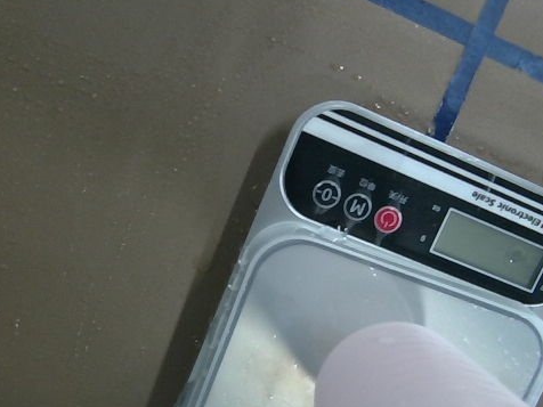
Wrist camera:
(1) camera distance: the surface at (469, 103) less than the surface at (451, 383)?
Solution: no
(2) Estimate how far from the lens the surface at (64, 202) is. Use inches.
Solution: approximately 9.3 inches
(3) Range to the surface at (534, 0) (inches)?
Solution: approximately 9.3 inches
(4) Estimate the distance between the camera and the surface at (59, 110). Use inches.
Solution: approximately 9.0 inches
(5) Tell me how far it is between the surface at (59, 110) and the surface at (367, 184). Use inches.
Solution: approximately 5.3 inches
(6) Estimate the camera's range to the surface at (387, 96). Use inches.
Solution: approximately 9.4 inches
